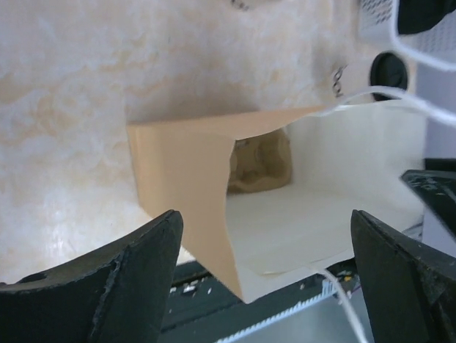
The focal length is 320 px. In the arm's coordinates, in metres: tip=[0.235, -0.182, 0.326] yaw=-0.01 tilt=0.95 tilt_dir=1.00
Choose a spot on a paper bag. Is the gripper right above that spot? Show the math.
Paper bag: at (261, 236)
Going straight down, the gripper lands at: (119, 169)
Offset right in the picture: about 0.086 m
Offset up in the picture: about -0.055 m
Picture right, in the arm's axes = (cos(yaw), sin(yaw)) = (cos(-0.01), sin(-0.01)) = (1.000, -0.010)
Picture up, in the arm's axes = (-sin(yaw), cos(yaw)) = (0.010, 1.000)
Move = offset right * picture right + offset up * picture up = 0.086 * (1.000, -0.010) + (-0.055) * (0.010, 1.000) = (0.085, -0.056) m
Goal = tip + move = (0.235, -0.182) + (0.085, -0.056) = (0.320, -0.238) m
Distance to move = sqrt(0.085^2 + (-0.056)^2) = 0.102 m
Lined up (within 0.02 m)? 0.102 >= 0.02, so no
